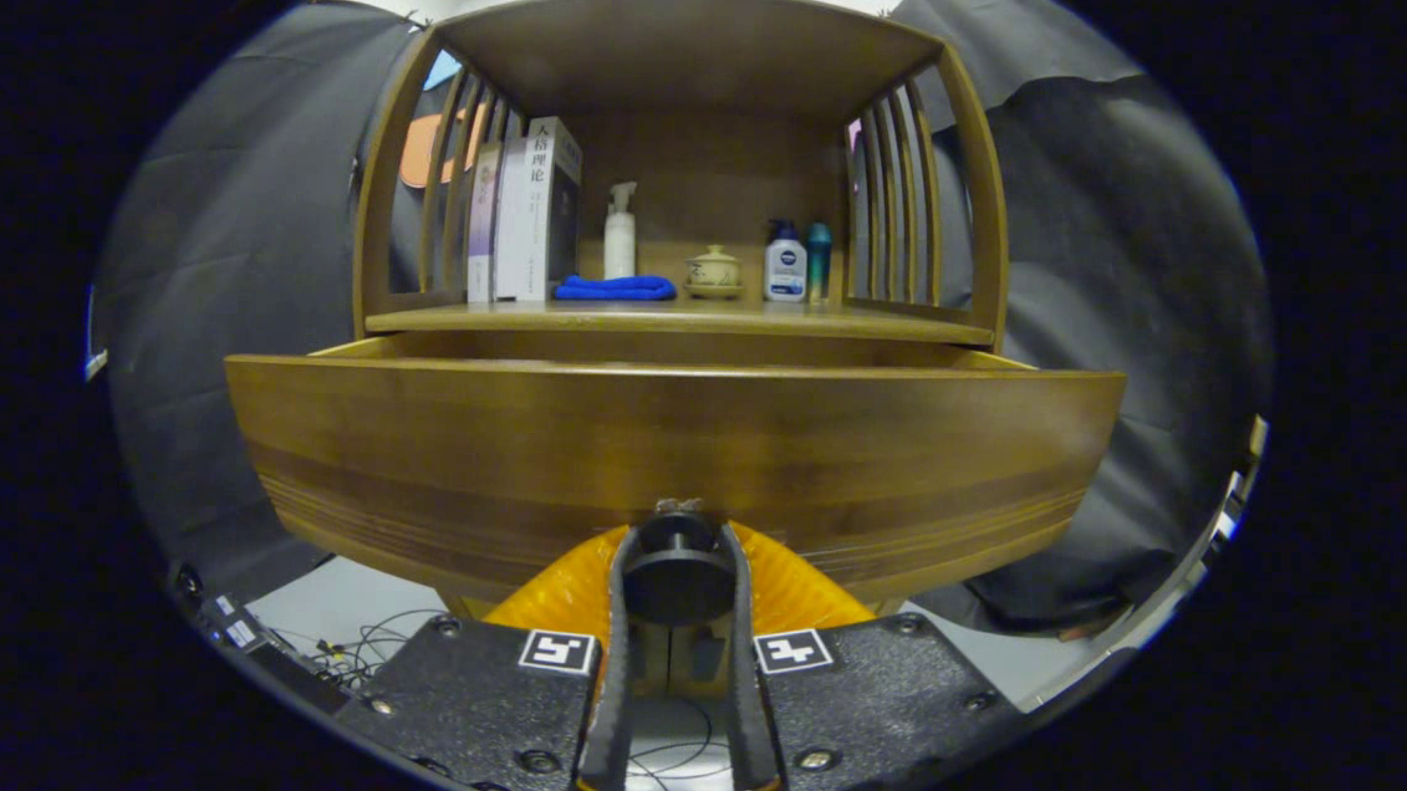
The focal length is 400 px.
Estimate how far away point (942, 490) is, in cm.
15.0
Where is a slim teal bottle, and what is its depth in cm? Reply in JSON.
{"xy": [820, 243], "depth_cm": 54.6}
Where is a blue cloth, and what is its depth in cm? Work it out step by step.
Position in the image: (638, 286)
Endpoints: (559, 287), (674, 287)
Size in pixels = 674 − 559 = 115 px
Real size ≈ 13.7 cm
Distance = focal length × real size ÷ size in pixels = 400 × 13.7 ÷ 115 = 47.7 cm
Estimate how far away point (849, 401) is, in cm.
14.1
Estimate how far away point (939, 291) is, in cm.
34.3
